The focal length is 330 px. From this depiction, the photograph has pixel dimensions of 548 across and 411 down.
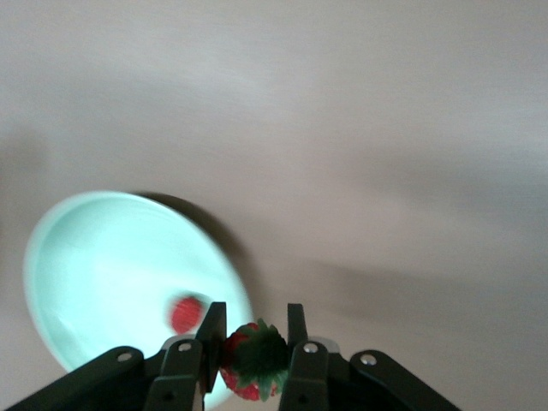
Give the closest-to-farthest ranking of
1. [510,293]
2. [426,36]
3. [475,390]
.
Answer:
[426,36]
[510,293]
[475,390]

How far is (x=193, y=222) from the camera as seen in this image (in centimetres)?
26.3

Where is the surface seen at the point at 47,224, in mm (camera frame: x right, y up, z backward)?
(-186, -13, -266)

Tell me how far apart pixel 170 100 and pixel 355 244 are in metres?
0.171

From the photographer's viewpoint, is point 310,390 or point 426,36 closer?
point 310,390

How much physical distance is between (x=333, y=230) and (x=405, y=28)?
0.137 metres

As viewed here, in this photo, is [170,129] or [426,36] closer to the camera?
[426,36]

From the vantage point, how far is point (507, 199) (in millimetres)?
210

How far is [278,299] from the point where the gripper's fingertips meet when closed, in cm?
10.0

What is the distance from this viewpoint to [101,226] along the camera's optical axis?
27.7 cm

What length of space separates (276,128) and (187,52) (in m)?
0.083

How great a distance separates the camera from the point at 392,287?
241 millimetres

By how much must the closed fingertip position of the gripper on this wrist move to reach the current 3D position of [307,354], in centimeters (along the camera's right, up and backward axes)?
(2.1, 1.2, 5.0)

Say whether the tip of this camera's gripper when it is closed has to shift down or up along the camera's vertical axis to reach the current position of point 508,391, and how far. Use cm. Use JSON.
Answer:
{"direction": "down", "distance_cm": 7.1}

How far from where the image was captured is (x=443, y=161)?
8.39 inches

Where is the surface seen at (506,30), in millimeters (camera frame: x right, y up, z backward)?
(132, 103, -189)

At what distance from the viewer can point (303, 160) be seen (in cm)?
23.3

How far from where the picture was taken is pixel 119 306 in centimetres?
29.5

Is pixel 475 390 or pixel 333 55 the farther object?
pixel 475 390

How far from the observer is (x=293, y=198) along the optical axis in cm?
24.1

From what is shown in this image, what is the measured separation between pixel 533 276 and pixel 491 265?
0.026 metres

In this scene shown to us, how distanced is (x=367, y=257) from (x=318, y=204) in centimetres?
5.3

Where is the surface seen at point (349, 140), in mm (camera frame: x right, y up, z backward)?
(49, 46, -223)

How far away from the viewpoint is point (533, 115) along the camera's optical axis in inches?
7.72

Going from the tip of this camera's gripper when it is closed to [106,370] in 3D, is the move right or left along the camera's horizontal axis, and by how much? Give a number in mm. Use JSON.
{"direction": "left", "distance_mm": 42}

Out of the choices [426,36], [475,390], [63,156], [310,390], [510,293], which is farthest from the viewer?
[63,156]

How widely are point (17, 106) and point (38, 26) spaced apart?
67mm
